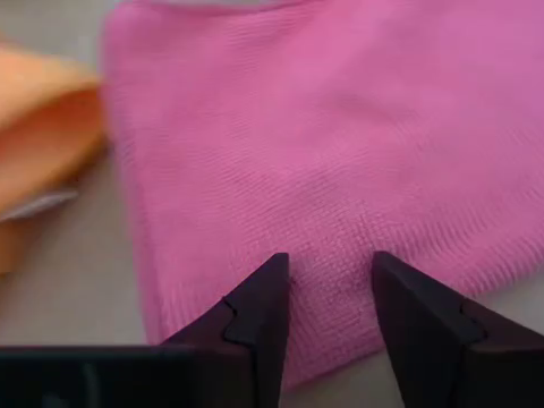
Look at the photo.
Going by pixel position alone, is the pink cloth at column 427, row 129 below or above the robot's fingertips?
above
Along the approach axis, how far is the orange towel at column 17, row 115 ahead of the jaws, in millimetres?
28
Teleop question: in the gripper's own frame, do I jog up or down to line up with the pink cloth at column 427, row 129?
up
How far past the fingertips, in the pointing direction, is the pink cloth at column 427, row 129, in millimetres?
29
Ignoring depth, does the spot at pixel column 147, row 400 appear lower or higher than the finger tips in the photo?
lower
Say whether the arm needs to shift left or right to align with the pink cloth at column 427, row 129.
right
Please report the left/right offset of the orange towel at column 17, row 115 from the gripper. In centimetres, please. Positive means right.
-10.4
